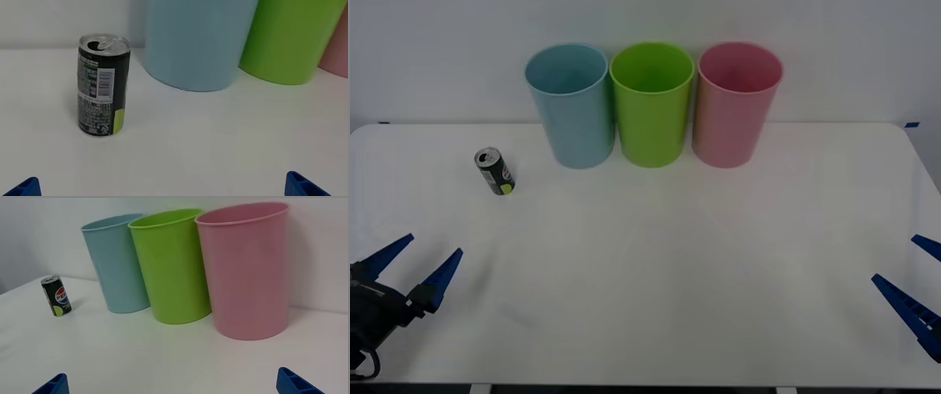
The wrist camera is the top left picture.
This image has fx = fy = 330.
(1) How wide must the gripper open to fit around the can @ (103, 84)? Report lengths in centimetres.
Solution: 5.0cm
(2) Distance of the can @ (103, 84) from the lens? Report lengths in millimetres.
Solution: 328mm
